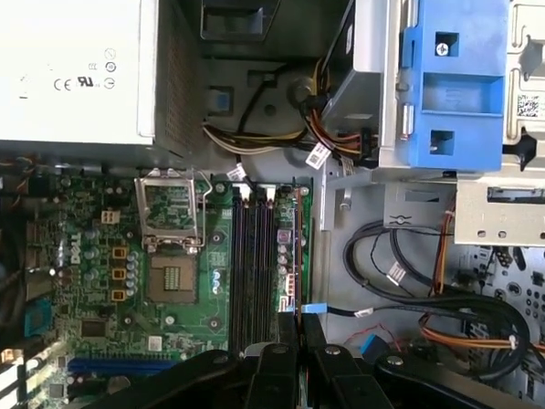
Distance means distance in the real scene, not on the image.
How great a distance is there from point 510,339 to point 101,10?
0.32m

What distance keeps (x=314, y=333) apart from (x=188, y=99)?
0.17m

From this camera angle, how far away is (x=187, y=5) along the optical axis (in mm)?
205

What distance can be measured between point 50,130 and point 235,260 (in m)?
0.18

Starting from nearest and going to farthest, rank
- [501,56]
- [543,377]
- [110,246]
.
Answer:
[501,56], [543,377], [110,246]

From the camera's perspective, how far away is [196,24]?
0.772 ft

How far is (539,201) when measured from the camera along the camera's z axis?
0.17 meters

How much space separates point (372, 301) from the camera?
12.87 inches

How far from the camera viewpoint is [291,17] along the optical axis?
219 mm

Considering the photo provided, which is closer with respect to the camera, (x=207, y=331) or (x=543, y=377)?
(x=543, y=377)

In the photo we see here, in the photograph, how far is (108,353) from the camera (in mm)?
310

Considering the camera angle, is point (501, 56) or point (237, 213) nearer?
point (501, 56)

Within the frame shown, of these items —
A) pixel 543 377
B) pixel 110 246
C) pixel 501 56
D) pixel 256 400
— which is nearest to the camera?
pixel 256 400

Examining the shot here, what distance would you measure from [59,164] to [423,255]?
1.078 ft

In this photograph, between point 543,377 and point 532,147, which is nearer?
point 532,147

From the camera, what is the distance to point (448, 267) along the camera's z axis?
0.33 meters

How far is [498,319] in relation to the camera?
266 mm

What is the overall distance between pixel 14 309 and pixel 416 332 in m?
0.33

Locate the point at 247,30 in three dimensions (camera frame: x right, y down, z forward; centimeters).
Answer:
(-1.2, -8.2, 17.2)

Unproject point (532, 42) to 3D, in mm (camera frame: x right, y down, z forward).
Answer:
(121, -76, 168)

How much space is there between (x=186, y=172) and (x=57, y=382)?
0.22m

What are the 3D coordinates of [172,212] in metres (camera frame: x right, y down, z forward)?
(-0.086, 0.007, 0.309)

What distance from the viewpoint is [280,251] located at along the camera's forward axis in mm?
301
